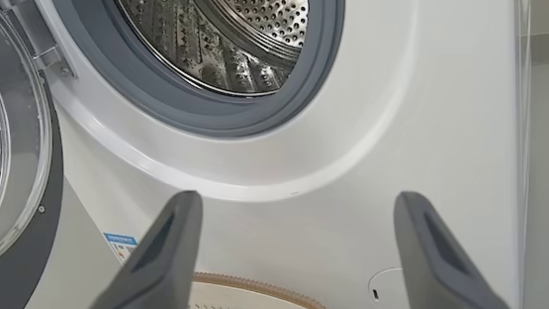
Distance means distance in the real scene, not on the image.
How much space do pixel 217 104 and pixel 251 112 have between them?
0.05 m

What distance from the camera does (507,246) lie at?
0.42 meters

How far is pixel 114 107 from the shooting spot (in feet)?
1.76

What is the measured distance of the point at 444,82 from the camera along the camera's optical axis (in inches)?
14.18

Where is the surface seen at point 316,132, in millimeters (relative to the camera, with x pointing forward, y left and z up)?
(462, -40, 22)

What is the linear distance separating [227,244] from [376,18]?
1.094ft

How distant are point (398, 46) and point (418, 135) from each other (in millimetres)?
75

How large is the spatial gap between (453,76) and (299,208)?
21.6cm

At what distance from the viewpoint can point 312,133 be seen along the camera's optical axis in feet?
1.53

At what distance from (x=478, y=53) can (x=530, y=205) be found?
0.42 m

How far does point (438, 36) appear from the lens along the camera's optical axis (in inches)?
13.50

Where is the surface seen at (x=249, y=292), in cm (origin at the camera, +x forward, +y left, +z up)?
(52.8, 2.6, -14.7)

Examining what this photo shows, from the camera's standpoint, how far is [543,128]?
0.80 m

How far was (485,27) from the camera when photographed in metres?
0.33

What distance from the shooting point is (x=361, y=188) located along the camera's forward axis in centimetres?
45.4

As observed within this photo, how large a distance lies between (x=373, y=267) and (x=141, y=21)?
1.209ft

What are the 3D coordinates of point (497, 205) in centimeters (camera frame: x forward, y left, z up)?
(39.9, -18.3, -4.2)

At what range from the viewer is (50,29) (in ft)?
1.66
